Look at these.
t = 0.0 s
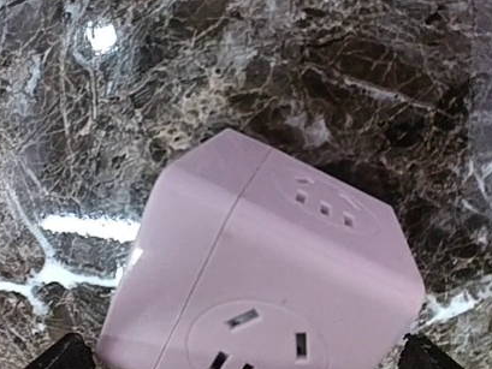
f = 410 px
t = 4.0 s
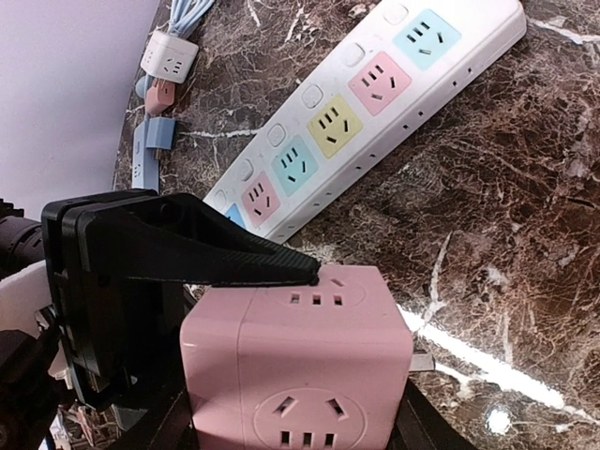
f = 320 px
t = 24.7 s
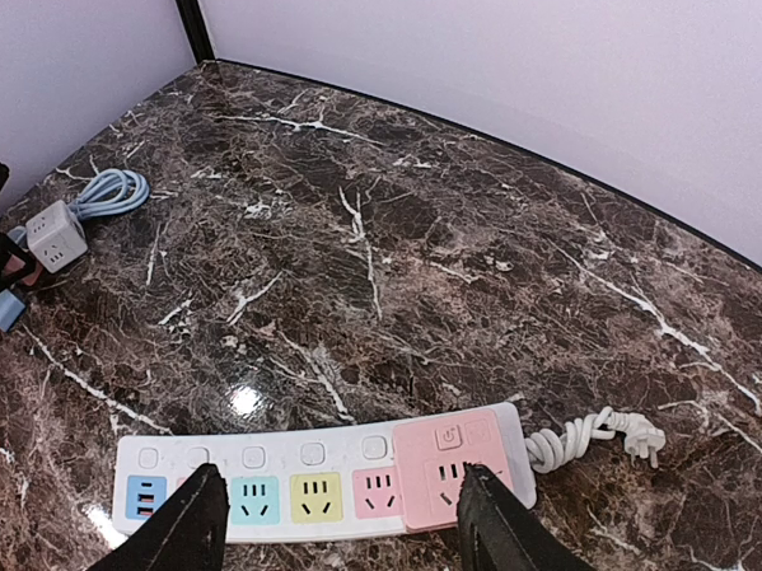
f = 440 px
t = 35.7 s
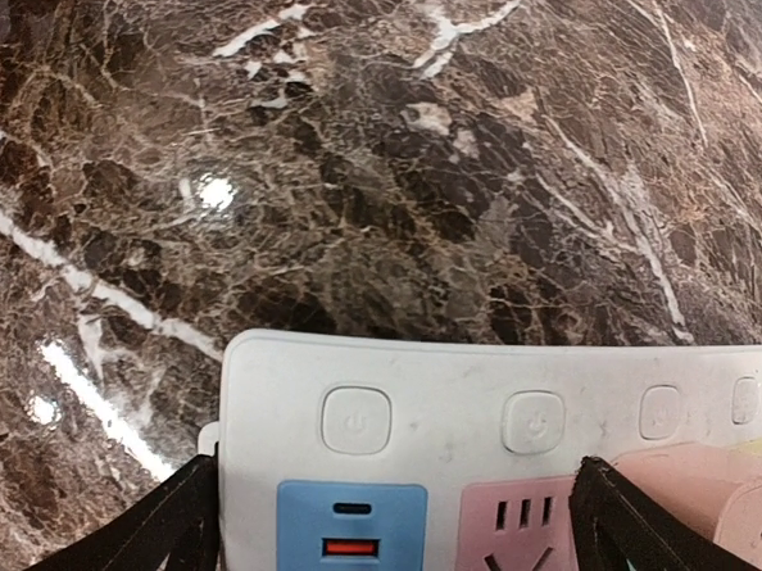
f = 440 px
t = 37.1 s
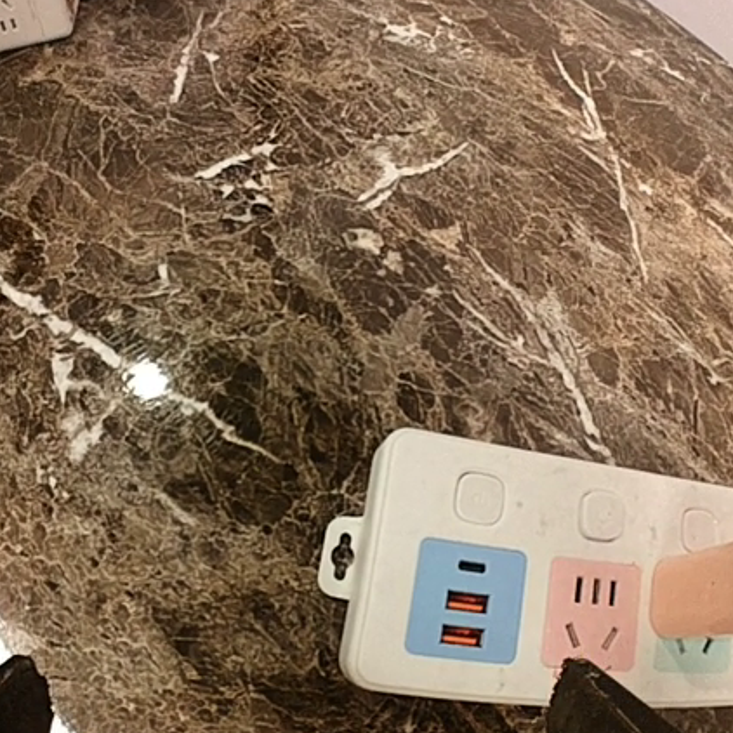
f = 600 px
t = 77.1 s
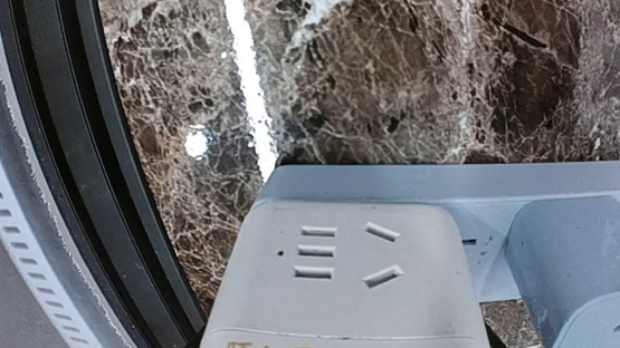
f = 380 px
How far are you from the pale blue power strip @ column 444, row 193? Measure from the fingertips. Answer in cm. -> 4.7 cm
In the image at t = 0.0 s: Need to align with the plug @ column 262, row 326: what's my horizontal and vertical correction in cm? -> Right: 0.3 cm, up: 2.2 cm
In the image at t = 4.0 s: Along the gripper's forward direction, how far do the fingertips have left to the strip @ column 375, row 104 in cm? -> 13.5 cm
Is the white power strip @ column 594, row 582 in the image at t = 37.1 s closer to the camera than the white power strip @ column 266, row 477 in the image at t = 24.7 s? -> Yep
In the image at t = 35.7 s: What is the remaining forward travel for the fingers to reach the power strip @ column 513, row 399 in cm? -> 0.8 cm
